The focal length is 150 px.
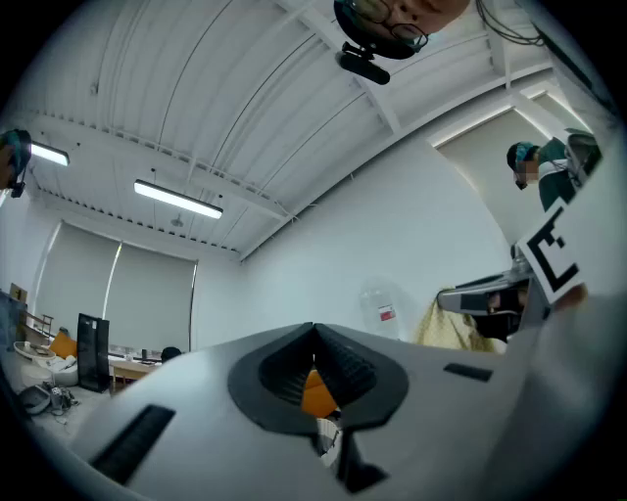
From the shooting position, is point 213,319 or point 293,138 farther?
point 213,319

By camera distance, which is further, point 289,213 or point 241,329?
point 241,329

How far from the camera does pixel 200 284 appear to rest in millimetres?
2790

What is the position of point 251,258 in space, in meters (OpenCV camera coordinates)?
(-1.502, 0.215, 3.476)

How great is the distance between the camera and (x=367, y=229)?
5.075ft

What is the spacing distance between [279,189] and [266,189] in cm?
19.4

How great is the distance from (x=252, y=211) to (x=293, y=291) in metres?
1.56

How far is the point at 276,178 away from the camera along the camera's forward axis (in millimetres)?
1961

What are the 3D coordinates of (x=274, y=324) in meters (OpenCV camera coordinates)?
(-0.612, 1.213, 2.220)

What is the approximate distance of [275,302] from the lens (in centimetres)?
234.7

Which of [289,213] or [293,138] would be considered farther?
[289,213]

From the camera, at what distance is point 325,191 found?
7.221 ft

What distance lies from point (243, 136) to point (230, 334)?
3.62 meters

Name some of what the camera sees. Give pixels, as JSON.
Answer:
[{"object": "cloth", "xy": [451, 332]}]

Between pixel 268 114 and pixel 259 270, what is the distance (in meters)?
2.69

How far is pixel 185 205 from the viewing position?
5.124 ft

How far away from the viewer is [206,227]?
2617 mm

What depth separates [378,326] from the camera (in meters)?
0.99
